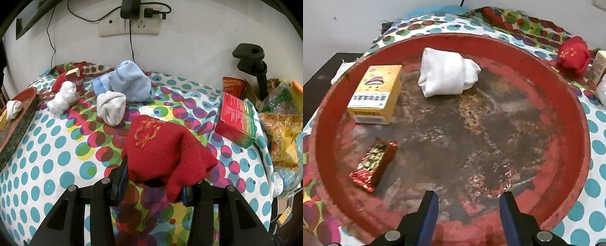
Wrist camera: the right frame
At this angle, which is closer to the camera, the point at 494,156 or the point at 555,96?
the point at 494,156

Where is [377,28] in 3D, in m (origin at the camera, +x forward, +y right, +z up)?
(0.554, -0.235, 0.293)

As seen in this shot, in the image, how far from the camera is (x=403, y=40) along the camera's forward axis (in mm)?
311

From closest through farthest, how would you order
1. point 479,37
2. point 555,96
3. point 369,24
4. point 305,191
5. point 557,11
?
point 305,191
point 555,96
point 479,37
point 557,11
point 369,24

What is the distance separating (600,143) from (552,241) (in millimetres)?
232

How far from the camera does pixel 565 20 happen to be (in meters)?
0.377

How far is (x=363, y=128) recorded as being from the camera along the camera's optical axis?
244 millimetres

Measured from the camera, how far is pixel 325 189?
154 millimetres

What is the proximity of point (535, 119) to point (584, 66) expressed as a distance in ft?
0.508

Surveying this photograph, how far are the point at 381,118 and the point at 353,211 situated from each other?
0.112 meters

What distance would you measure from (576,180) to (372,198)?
0.198 metres

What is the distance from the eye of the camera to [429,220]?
0.296 ft

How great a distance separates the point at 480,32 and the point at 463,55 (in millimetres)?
81

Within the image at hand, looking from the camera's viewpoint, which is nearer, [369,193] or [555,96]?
[369,193]

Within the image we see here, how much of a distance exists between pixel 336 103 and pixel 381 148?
0.104 m

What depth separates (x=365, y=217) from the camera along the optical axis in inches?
6.78

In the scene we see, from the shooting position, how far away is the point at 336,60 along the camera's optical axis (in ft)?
2.062

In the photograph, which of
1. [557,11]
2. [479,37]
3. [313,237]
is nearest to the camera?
[313,237]

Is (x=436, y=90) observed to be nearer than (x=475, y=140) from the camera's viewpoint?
No

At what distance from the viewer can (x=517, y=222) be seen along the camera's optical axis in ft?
0.270

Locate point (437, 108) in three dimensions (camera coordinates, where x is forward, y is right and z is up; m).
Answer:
(0.265, -0.021, 0.019)

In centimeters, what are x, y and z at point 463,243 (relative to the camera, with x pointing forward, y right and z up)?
(16.0, 0.7, -10.6)

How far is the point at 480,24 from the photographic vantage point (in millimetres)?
399
